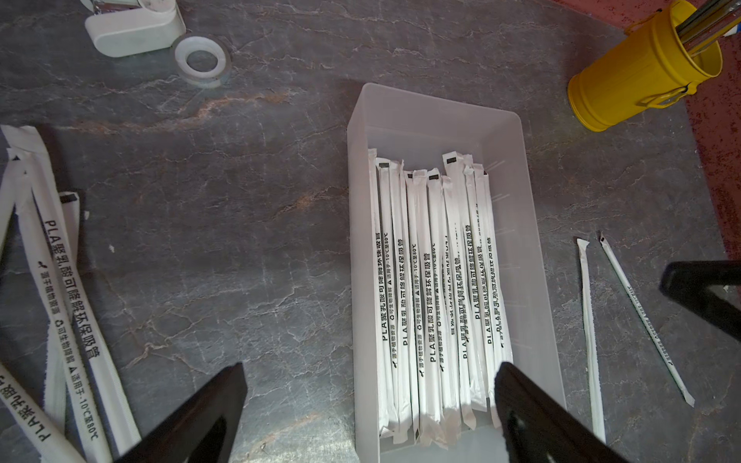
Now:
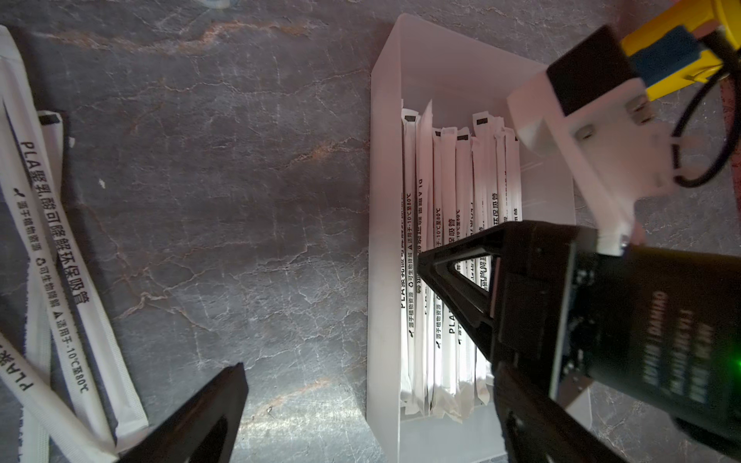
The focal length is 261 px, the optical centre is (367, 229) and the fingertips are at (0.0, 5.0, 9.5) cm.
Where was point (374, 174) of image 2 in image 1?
[353, 217]
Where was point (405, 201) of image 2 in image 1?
[383, 240]
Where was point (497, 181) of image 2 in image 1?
[469, 213]
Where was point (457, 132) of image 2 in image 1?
[428, 173]
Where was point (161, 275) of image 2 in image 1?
[163, 326]
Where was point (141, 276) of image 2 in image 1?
[145, 328]
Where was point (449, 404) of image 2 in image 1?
[435, 432]
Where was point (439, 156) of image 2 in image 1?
[412, 196]
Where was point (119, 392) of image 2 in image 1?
[125, 437]
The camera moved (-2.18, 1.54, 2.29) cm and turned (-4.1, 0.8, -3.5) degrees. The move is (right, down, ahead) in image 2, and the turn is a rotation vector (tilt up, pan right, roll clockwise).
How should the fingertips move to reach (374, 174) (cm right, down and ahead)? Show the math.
Match in image 1: (353, 217)
Lens distortion: small, but non-square pixels can throw off triangulation
Depth ~ 21.8 cm
Right of the camera ~ 0.6 cm
Down from the camera ~ -4.3 cm
Offset = (right, down, depth) - fingertips = (0.6, -4.3, 21.8) - (0.0, 5.0, 9.5) = (0.6, -9.3, 12.3) cm
Between the fingers? no
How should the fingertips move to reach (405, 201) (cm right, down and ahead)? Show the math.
Match in image 1: (383, 240)
Lens distortion: small
Corrected for the turn = (383, 240) rotated by (4.1, -0.8, 3.5) degrees = (379, 222)
Disparity in x = 379 - 405 = -26 px
Pixels from centre = 379 - 367 = 12 px
Depth = (focal length * move right - pixels from centre * move ahead) / disparity = (261 * (-2.18) - 12 * 2.29) / (-26) = (-568.98 - 27.48) / (-26) = -596.46 / (-26) = 22.9 cm
Right of the camera ~ 3.3 cm
Down from the camera ~ -2.3 cm
Offset = (right, down, depth) - fingertips = (3.3, -2.3, 22.9) - (0.0, 5.0, 9.5) = (3.3, -7.3, 13.4) cm
Between the fingers? no
